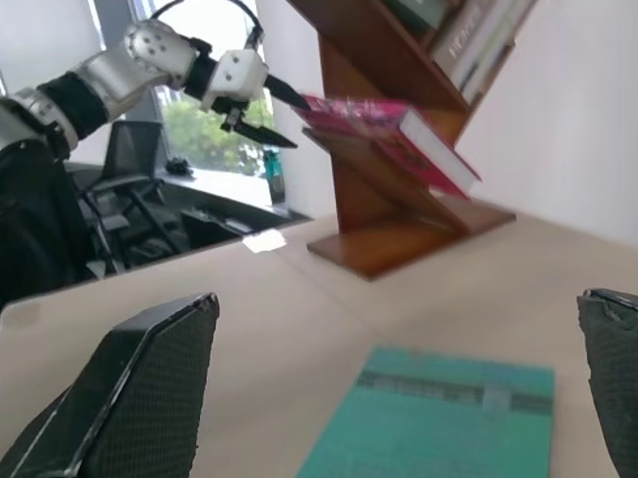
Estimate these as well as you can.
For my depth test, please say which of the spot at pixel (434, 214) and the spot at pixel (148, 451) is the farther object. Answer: spot at pixel (434, 214)
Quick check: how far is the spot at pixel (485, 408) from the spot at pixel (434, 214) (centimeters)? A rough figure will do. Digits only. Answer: 40
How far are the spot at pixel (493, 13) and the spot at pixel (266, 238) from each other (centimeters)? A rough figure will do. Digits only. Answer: 46
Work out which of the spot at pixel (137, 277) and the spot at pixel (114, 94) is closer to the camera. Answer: spot at pixel (114, 94)
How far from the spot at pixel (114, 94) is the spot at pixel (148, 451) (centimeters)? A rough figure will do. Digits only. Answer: 51
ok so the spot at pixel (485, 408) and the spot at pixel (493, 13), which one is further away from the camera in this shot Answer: spot at pixel (493, 13)
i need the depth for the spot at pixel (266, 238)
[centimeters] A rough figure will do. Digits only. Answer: 83
